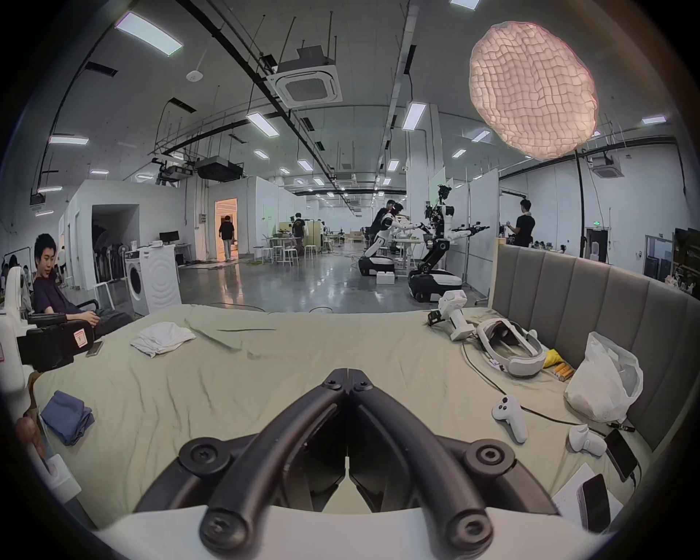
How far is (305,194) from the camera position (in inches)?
270.50

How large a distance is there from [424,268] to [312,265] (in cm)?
330.6

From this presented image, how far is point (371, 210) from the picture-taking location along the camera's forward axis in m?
6.872

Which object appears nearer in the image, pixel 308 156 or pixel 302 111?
pixel 302 111

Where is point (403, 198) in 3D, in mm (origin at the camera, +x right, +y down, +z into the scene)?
(1859, -2881, 6786)

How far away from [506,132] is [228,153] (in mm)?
7861

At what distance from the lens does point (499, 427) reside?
0.982ft

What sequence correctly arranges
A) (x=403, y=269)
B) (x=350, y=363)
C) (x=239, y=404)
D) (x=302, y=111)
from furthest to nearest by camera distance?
(x=302, y=111)
(x=403, y=269)
(x=350, y=363)
(x=239, y=404)

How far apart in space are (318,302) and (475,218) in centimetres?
268.1

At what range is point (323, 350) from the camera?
0.671m

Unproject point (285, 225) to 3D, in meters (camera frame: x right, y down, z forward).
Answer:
(-2.253, -1.913, 6.796)

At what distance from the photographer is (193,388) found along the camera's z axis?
40.8cm

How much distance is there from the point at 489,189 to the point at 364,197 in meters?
5.205

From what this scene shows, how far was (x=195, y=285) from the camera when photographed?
3458 millimetres

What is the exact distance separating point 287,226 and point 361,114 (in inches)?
178.78

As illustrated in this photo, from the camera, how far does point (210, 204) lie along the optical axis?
6.229 metres

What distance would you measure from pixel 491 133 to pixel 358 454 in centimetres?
839.4

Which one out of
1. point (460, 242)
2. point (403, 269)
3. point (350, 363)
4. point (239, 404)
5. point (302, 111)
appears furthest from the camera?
point (302, 111)

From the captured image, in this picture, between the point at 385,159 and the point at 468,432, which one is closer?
the point at 468,432

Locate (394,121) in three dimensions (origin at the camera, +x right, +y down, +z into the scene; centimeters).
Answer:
(139.3, -499.0, 515.7)

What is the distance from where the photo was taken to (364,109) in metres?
4.976

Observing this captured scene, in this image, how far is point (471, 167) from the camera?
5819 millimetres
